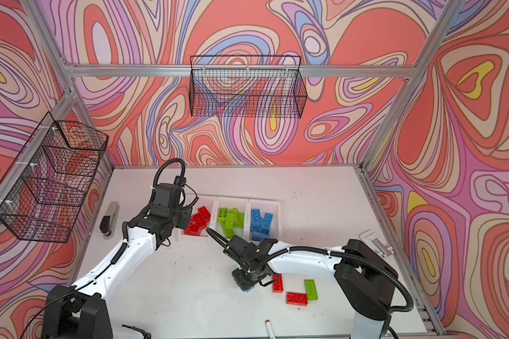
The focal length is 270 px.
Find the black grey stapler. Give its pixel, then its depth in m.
(109, 220), 0.997 m
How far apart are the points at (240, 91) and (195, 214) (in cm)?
50.1
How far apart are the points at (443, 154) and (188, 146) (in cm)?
93.0
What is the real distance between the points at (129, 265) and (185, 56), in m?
0.72
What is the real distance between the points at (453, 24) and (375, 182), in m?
0.62
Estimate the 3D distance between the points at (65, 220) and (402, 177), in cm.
116.8
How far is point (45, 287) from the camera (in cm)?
81.4
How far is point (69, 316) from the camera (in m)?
0.47
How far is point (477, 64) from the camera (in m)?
0.71
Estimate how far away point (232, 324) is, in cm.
80.4
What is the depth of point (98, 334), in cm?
42.3
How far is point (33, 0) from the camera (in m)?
0.76
